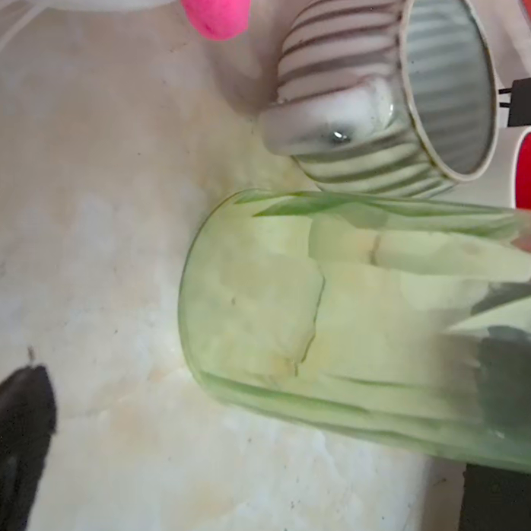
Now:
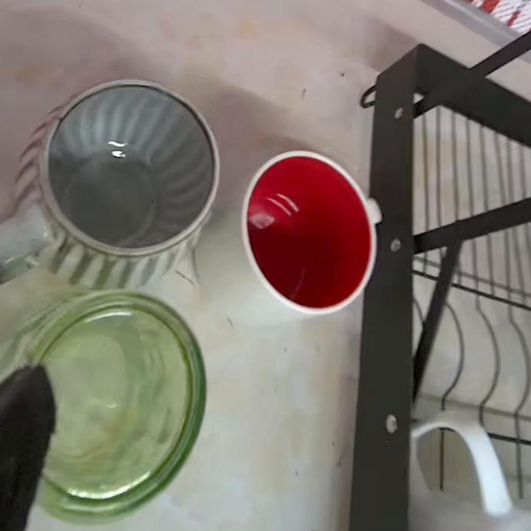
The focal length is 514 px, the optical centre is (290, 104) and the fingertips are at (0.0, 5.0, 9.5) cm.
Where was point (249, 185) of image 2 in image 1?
[515, 150]
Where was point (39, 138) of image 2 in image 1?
[382, 5]
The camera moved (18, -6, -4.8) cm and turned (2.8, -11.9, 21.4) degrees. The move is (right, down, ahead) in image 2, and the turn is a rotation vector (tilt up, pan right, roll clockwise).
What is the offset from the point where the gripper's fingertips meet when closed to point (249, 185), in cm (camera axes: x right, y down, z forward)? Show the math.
Same point in image 1: (515, 150)
Lens distortion: small
Corrected for the turn = (515, 150) rotated by (-2.8, 11.9, -21.4) degrees = (662, 64)
Parallax in x = 662 - 249 = 413 px
Pixels from centre = 662 - 290 = 372 px
Depth = (focal length × move right - pixels from centre × move ahead) / parallax = (514 × 18 - 372 × (-4.8)) / 413 = (9252 - (-1785.6)) / 413 = 11037.6 / 413 = 26.7 cm
Right of the camera ≈ -2.1 cm
Down from the camera ≈ 3.9 cm
From the fingertips = (right, down, depth) - fingertips = (-2.1, 3.9, 26.7) - (0.0, 5.0, 9.5) = (-2.1, -1.1, 17.2) cm
If I closed now, would that point be between the fingertips? no
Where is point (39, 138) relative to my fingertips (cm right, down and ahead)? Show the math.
Same point in image 1: (382, 5)
Lens distortion: small
Corrected for the turn = (382, 5) rotated by (-2.8, 11.9, -21.4) degrees = (453, -22)
Parallax in x = 453 - 39 = 414 px
Pixels from centre = 453 - 290 = 163 px
Depth = (focal length × move right - pixels from centre × move ahead) / parallax = (514 × 18 - 163 × (-4.8)) / 414 = (9252 - (-782.4)) / 414 = 10034.4 / 414 = 24.2 cm
Right of the camera = (x - centre x) × depth / focal length = (39 - 290) × 24.2 / 514 = -11.8 cm
Down from the camera = (y - centre y) × depth / focal length = (138 - 104) × 24.2 / 514 = 1.6 cm
From the fingertips = (right, down, depth) - fingertips = (-11.8, 1.6, 24.2) - (0.0, 5.0, 9.5) = (-11.8, -3.4, 14.7) cm
If I closed now, would that point be between the fingertips? no
